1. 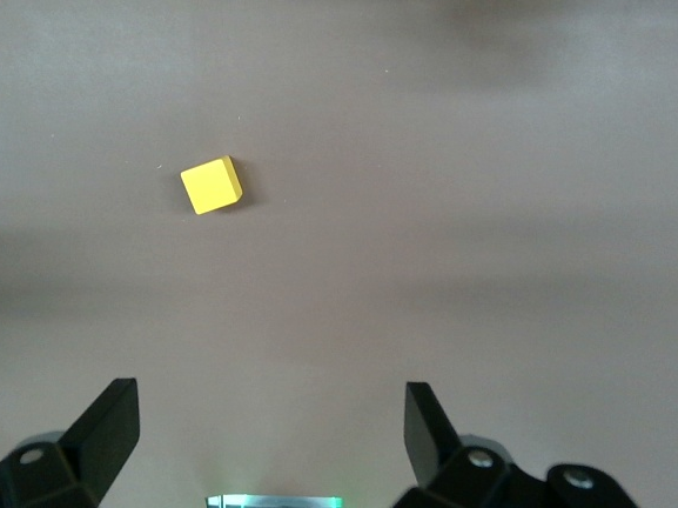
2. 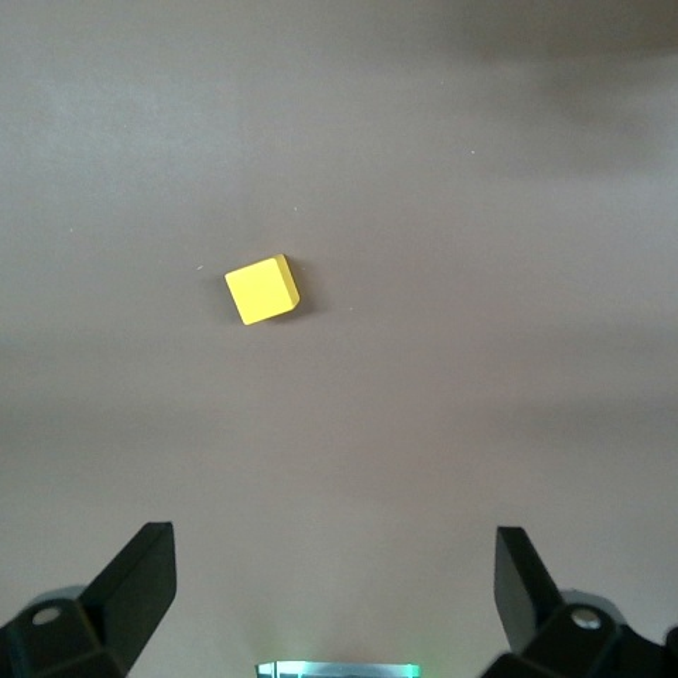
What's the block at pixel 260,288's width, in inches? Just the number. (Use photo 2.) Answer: 2.3
